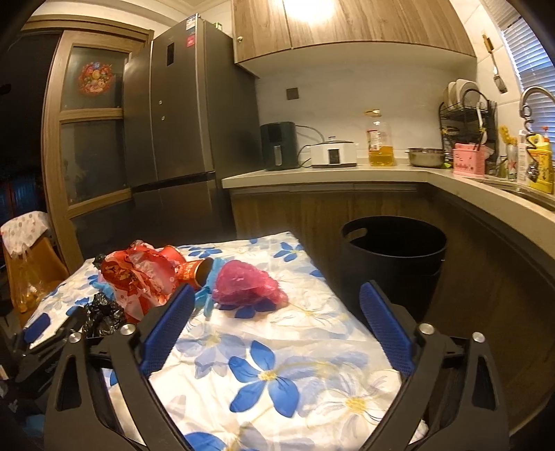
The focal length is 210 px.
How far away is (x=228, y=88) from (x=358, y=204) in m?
0.962

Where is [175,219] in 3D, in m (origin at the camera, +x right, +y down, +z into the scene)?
(-0.560, -0.043, 1.105)

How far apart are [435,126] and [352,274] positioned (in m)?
1.394

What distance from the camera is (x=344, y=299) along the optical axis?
1.300 feet

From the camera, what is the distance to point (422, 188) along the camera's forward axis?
2.487 feet

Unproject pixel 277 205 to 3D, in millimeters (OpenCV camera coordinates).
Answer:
(7, -101, 1021)

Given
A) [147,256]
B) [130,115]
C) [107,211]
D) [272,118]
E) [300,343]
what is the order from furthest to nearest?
[272,118], [107,211], [130,115], [147,256], [300,343]

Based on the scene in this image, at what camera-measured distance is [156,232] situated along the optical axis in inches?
47.57

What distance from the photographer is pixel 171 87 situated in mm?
848

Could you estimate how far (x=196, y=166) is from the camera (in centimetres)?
94.9

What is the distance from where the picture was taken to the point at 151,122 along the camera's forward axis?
0.959 metres

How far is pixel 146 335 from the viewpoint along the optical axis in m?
0.066

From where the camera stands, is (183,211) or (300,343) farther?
(183,211)

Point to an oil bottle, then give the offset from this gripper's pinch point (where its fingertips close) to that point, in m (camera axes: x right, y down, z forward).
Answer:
(379,139), offset (0.583, -0.532, 0.909)

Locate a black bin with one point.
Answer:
[394,256]

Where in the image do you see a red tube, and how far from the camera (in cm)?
(194, 270), 33.1 cm

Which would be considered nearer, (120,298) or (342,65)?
(120,298)

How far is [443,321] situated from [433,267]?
1.539ft

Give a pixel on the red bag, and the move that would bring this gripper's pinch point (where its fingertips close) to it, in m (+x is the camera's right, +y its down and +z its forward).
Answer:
(138, 274), offset (-0.200, 0.032, 0.130)

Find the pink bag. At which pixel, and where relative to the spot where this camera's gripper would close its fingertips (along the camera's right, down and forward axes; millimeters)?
[246, 280], offset (-43, 39, 165)

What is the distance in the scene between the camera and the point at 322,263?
40.91 inches

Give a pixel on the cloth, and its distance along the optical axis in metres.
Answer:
(277, 364), 0.218 metres

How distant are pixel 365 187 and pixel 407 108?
828 mm
